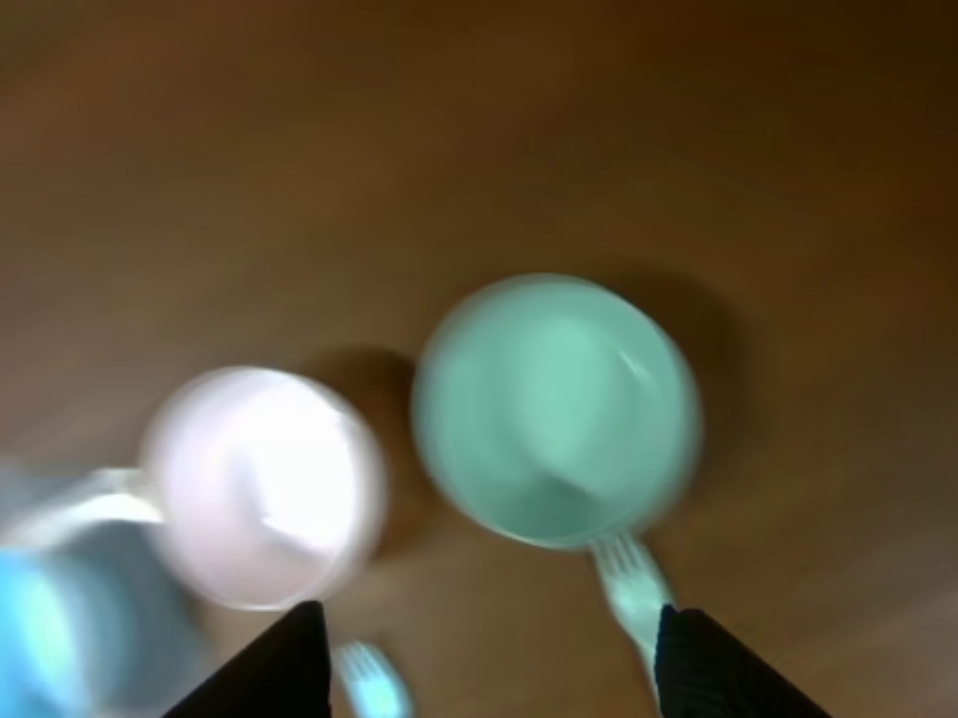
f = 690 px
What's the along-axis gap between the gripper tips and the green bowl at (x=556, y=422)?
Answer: Around 0.250 metres.
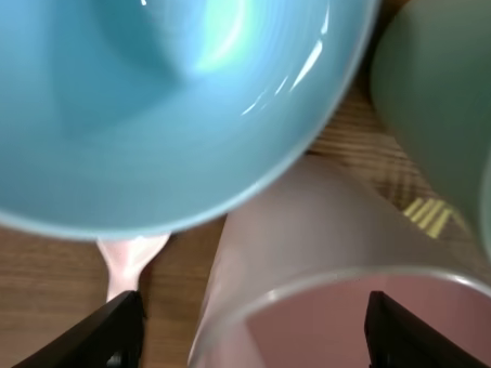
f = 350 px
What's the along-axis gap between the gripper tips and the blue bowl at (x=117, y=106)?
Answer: Around 0.025 metres.
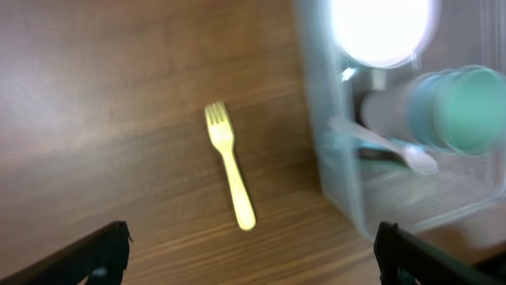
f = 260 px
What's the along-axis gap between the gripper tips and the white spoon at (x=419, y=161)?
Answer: Around 0.241 metres.
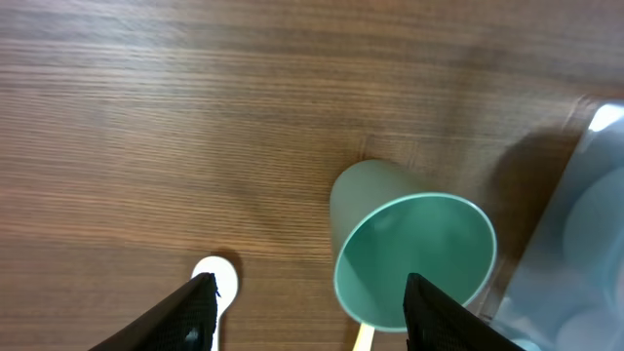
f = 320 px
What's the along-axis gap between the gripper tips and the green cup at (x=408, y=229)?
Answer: Around 0.104 metres.
